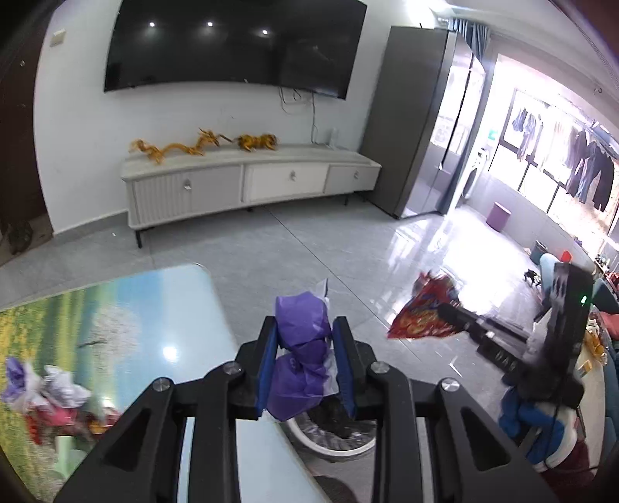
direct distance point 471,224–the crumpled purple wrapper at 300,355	325 centimeters
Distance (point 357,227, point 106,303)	155 centimeters
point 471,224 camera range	250 centimeters
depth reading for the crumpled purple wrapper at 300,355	11 centimeters
